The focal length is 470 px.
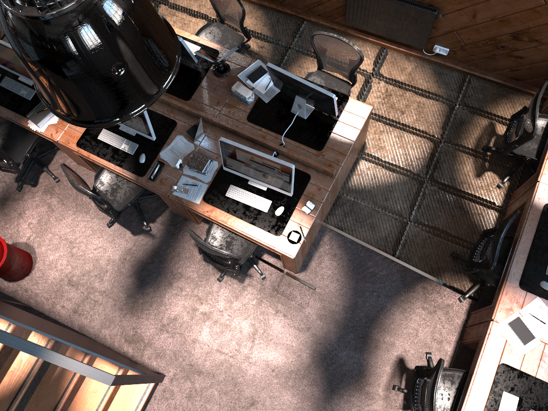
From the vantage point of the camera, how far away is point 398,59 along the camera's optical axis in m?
5.75

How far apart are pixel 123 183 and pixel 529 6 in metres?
4.36

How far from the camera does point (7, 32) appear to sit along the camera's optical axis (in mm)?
1155

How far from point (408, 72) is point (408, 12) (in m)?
0.76

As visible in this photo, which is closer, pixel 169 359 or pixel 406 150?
pixel 169 359

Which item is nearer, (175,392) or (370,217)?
(175,392)

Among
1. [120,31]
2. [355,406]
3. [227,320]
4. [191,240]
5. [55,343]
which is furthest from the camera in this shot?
[191,240]

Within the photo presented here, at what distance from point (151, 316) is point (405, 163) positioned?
3206mm

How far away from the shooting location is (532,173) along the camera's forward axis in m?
5.13

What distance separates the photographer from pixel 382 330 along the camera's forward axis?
15.5ft

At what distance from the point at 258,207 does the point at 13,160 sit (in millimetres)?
2711

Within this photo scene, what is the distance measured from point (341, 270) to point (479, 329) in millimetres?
1405

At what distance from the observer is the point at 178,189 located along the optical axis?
14.9 feet

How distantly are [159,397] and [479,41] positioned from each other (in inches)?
197

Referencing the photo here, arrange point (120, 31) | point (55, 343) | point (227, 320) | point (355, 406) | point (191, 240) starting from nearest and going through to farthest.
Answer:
1. point (120, 31)
2. point (55, 343)
3. point (355, 406)
4. point (227, 320)
5. point (191, 240)

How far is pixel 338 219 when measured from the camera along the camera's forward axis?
5149mm

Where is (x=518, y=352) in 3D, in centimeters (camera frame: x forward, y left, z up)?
(388, -200, -120)

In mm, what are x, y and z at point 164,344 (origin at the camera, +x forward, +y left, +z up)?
(4845, 1117, -1423)

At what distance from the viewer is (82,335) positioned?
480cm

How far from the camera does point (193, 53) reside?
5089mm

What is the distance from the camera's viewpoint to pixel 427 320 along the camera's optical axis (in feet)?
15.5

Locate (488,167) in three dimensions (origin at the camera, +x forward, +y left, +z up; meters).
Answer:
(5.20, -2.36, 0.41)

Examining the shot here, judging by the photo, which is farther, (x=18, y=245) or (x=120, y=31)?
(x=18, y=245)
